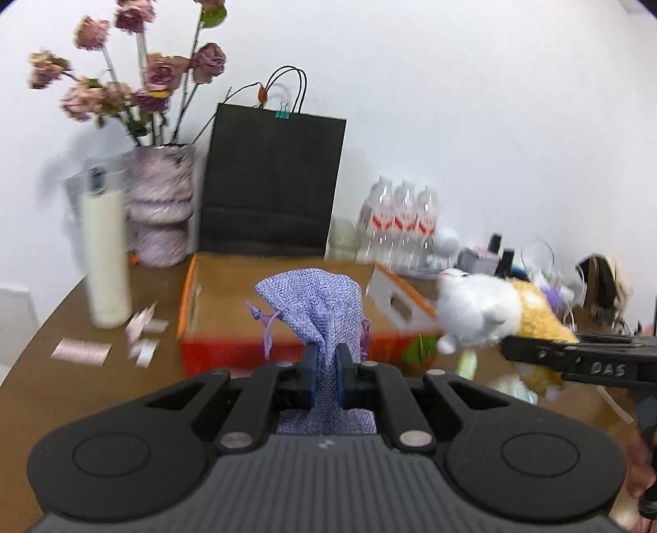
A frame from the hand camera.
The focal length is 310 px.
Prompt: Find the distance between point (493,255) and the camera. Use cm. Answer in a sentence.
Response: The depth of point (493,255) is 82.4 cm.

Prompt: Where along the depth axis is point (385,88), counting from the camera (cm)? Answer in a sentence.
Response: The range from the camera to point (385,88) is 60.5 cm.

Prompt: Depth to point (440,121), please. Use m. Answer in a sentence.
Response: Point (440,121) has a depth from the camera of 0.664 m.

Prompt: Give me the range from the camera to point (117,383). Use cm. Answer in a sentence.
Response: In this image, the depth of point (117,383) is roughly 26.9 cm.

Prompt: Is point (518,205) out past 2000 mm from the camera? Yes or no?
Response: no

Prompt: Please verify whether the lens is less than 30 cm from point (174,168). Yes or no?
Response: no

